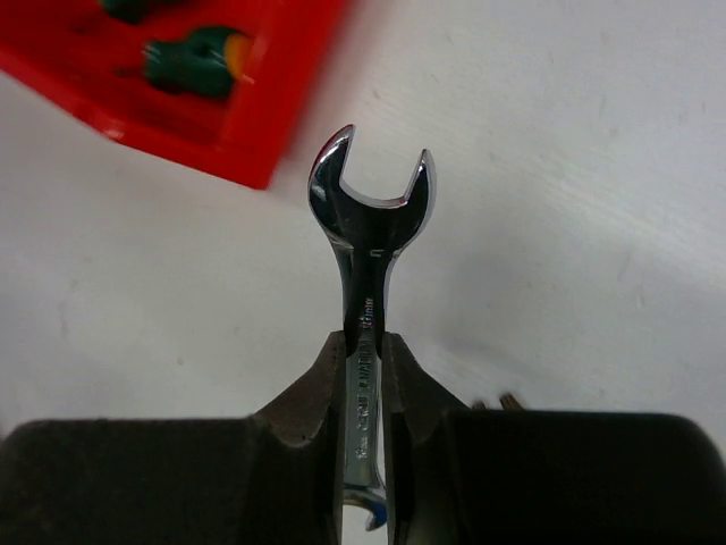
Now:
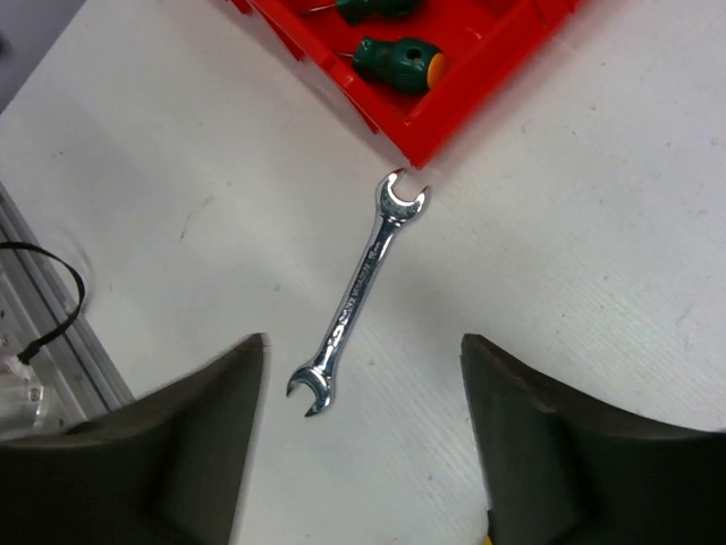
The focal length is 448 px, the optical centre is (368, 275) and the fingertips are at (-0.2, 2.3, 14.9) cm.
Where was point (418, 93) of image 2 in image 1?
[231, 93]
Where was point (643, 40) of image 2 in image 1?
out of view
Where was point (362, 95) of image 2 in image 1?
[143, 140]
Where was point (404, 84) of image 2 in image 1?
[210, 88]
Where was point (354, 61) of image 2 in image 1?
[146, 76]
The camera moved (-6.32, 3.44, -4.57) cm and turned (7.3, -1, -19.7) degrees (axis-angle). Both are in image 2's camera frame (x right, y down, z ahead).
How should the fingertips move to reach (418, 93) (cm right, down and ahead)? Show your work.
In image 1: (231, 93)
Lens distortion: small
Corrected for the turn = (231, 93) rotated by (-7.3, 1, 19.7) degrees = (302, 124)
Shift in x = 302 - 418 = -116 px
Pixels from centre = 302 - 368 = -66 px
Depth = (focal length · move right - pixels from centre · move ahead) / shift = (448 · (-6.32) - (-66) · (-4.57)) / (-116) = (-2831.36 - 301.62) / (-116) = -3132.98 / (-116) = 27.0 cm
Right of the camera = (x - centre x) · depth / focal length = (418 - 368) · 27.0 / 448 = 3.0 cm
Down from the camera = (y - centre y) · depth / focal length = (93 - 275) · 27.0 / 448 = -11.0 cm
From the fingertips = (right, down, depth) - fingertips = (3.0, -11.0, 27.0) - (-0.2, 2.3, 14.9) = (3.2, -13.3, 12.1) cm
Is that point where the fingertips would close? no
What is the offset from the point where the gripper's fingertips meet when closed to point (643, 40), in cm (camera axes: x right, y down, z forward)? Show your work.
In image 1: out of view, so can't triangulate
Depth by eye ≈ 25.5 cm
Right of the camera ≈ 15.9 cm
Down from the camera ≈ -13.6 cm
From the fingertips = (right, down, depth) - fingertips = (15.9, -13.6, 25.5) - (-0.2, 2.3, 14.9) = (16.1, -15.9, 10.6) cm
Is that point where the fingertips would close? no
